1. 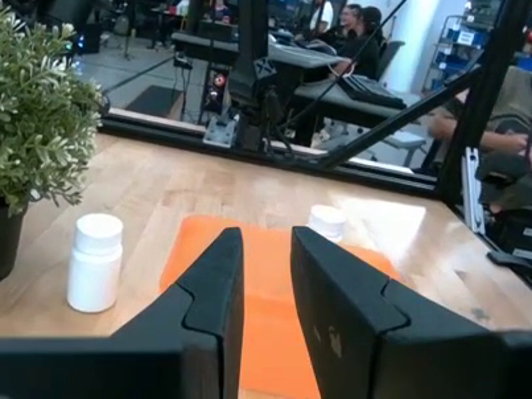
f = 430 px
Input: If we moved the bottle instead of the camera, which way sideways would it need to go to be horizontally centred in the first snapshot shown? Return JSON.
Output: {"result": "right"}
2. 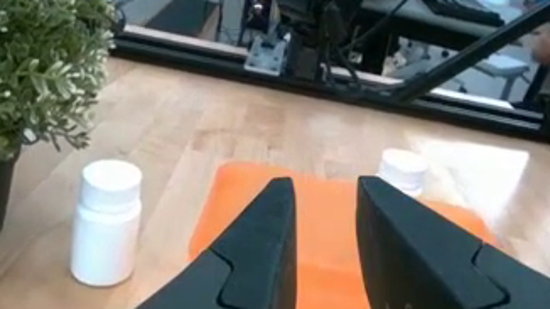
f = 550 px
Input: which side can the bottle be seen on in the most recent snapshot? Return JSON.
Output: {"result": "left"}
